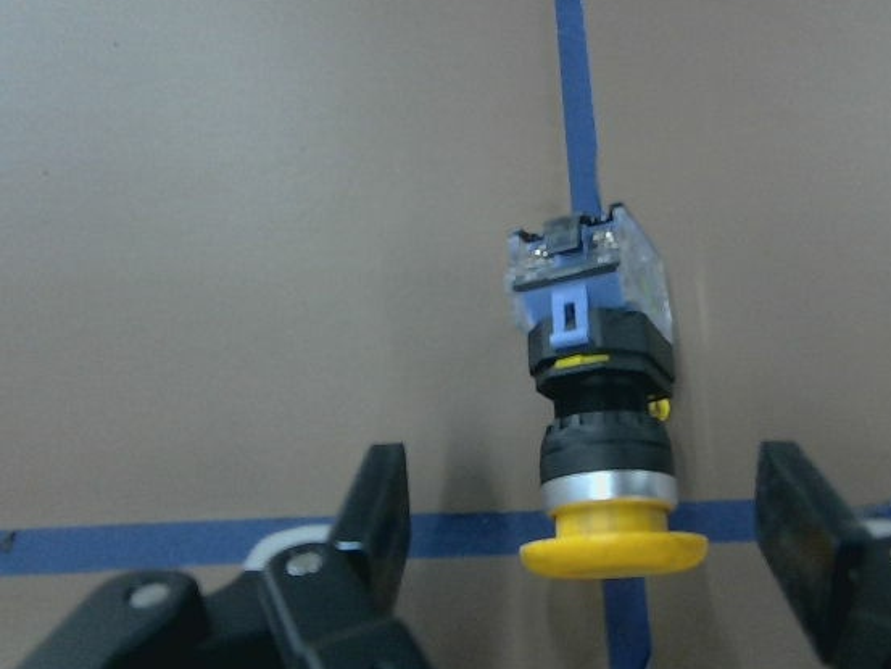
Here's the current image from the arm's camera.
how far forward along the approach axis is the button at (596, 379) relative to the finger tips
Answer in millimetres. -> approximately 9 mm
